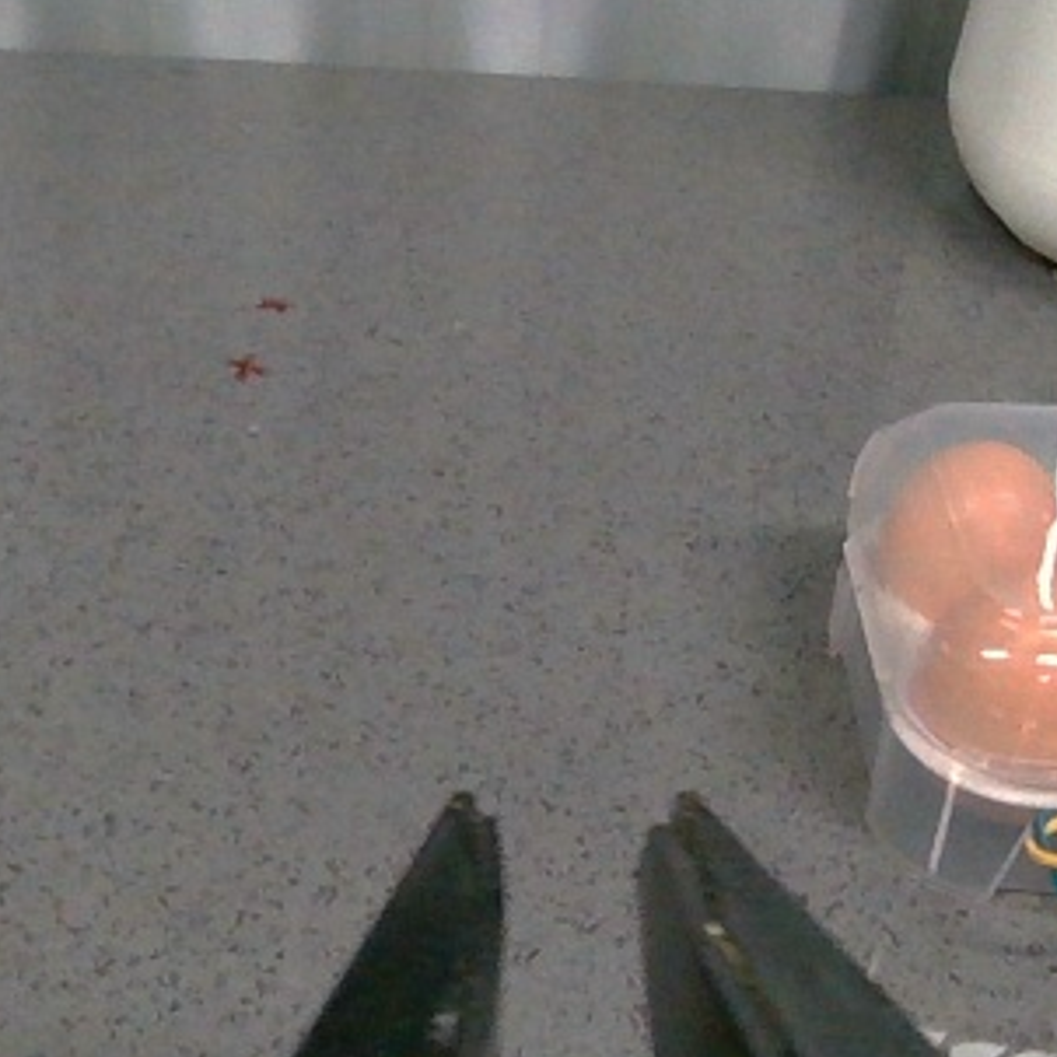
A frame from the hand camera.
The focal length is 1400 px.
- What's the minimum gripper opening that fits around the egg at column 971, row 526? Use inches.
= 1.6
- What depth does the camera see the egg at column 971, row 526 at? Use inches.
= 11.5
